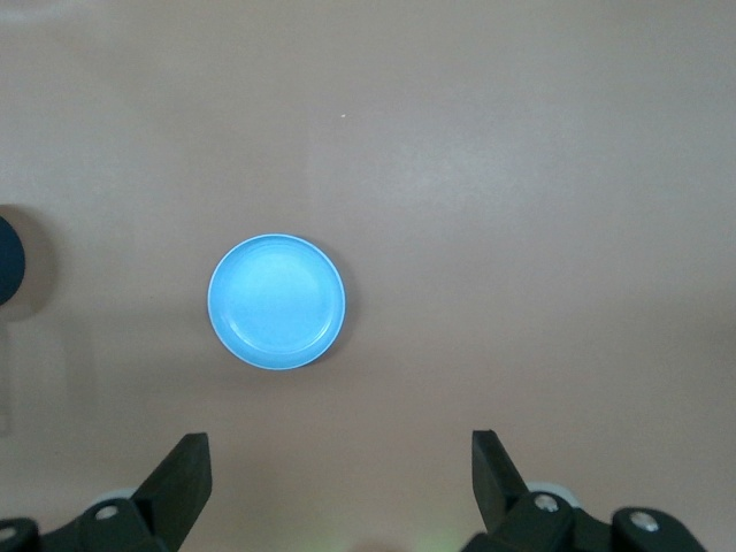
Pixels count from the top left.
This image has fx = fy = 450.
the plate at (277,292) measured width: 0.20 metres
